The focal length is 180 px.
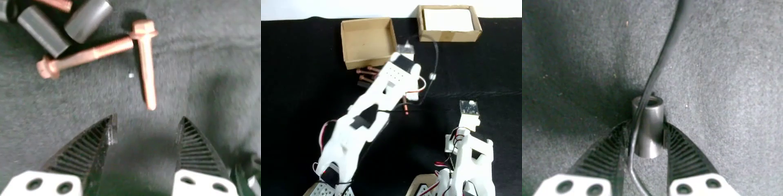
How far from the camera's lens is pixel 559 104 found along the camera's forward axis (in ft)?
0.367

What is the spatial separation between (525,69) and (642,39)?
0.227ft

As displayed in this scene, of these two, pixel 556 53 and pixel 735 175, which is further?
pixel 735 175

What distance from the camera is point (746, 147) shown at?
0.121 metres

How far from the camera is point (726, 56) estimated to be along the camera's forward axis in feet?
0.333

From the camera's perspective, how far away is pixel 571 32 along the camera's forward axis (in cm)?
9.8

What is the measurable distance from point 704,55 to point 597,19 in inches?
2.35

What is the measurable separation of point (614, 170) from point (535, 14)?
0.089 metres

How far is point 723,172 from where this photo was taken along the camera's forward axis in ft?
0.420

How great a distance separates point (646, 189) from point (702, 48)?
0.338 feet

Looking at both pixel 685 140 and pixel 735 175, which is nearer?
pixel 685 140

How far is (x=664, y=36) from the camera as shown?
3.87 inches

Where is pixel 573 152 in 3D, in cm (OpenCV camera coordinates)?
(-5.6, 3.6, 12.3)

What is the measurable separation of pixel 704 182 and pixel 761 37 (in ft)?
0.261

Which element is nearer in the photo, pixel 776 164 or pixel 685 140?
pixel 685 140

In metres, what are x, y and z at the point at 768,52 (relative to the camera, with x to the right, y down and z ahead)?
(0.061, -0.025, 0.101)

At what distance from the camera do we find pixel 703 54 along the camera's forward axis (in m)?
0.101

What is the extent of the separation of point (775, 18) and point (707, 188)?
3.55 inches

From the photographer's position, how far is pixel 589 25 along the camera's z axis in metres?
0.097

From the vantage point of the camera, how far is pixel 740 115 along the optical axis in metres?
0.113

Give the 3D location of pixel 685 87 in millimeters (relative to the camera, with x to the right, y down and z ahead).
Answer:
(16, -6, 108)
